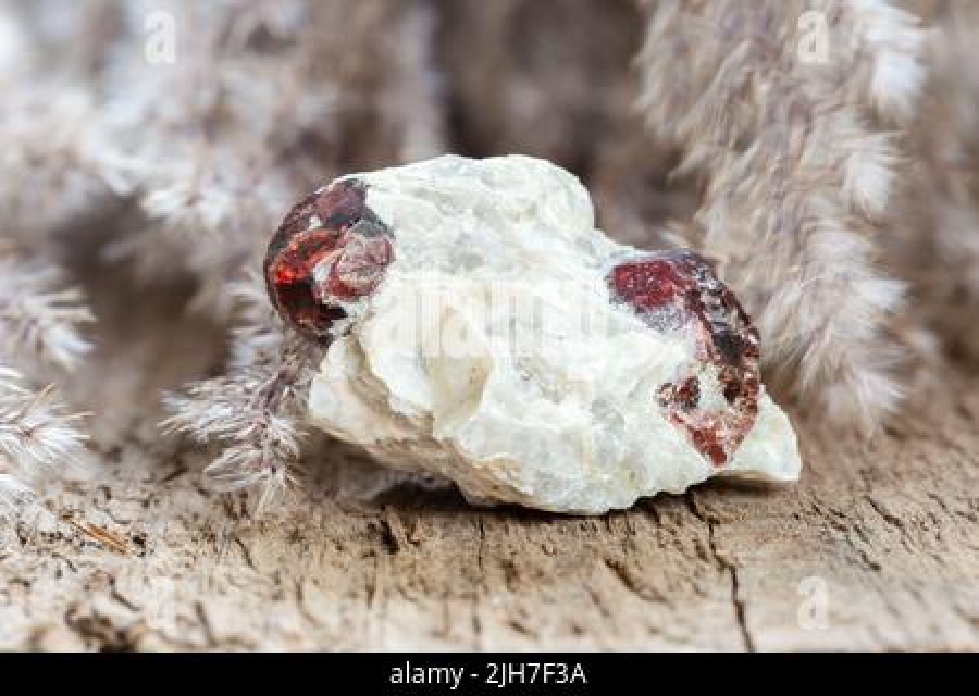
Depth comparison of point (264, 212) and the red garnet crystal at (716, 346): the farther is point (264, 212).
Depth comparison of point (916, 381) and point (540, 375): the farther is point (916, 381).
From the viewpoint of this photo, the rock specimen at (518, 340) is 140 millimetres away.
